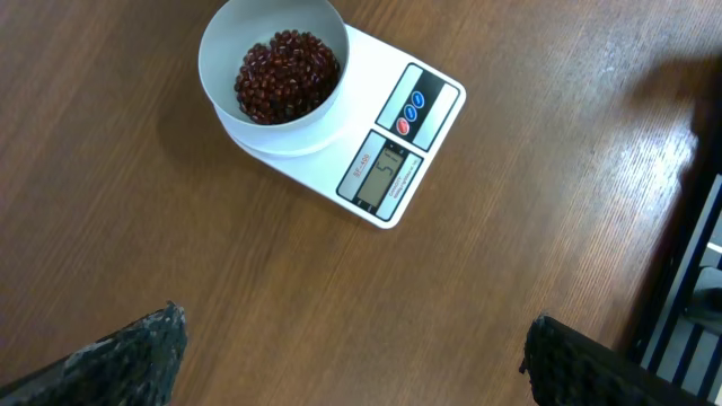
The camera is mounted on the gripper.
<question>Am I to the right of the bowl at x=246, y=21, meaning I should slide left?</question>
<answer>yes</answer>
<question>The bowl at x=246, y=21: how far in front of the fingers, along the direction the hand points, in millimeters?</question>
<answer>About 278 millimeters along the axis.</answer>
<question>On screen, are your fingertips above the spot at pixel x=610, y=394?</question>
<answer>Yes.</answer>
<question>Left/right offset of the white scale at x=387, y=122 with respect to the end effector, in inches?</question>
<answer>Roughly 0.9 inches to the right.</answer>
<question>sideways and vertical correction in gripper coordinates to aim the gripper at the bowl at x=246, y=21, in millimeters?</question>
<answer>Move 98 millimeters to the left and 75 millimeters up.</answer>
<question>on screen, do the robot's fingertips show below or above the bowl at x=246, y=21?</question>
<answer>The robot's fingertips appear below the bowl at x=246, y=21 in the picture.</answer>
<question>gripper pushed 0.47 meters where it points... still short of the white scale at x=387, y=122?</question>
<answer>no</answer>
